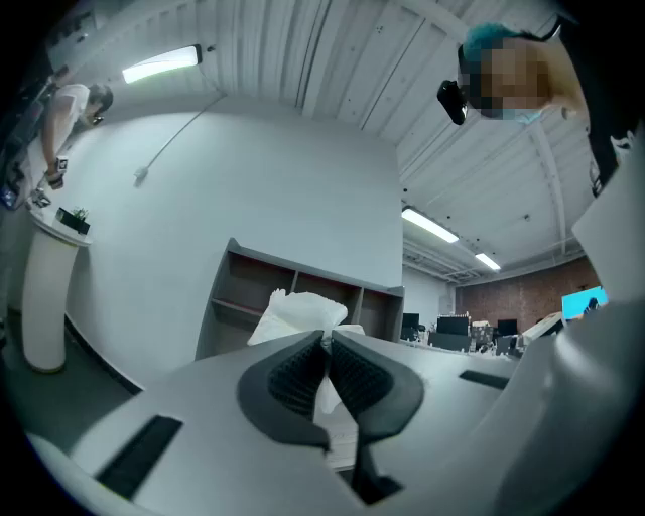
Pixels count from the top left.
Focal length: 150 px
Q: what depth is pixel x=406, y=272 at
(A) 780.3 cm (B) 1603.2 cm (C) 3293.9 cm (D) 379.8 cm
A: (D)
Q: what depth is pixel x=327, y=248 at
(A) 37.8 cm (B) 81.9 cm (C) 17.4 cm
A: (B)
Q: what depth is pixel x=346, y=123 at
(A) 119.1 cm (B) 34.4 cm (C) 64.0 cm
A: (A)
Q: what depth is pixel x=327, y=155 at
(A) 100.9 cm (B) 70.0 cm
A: (A)
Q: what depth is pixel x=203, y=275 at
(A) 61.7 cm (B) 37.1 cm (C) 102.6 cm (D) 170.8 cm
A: (A)
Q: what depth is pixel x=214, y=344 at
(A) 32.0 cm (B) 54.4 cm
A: (B)
